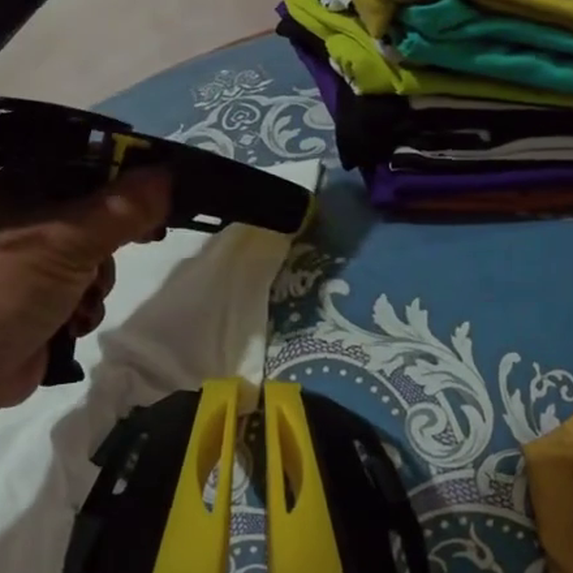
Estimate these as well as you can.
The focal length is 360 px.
Measured from the camera, the closer of point (349, 309) and point (439, 358) is point (439, 358).
From where the picture was taken, point (520, 374) is about 20.5 centimeters away.
Looking through the camera, point (439, 125) is about 24.1 centimeters away.
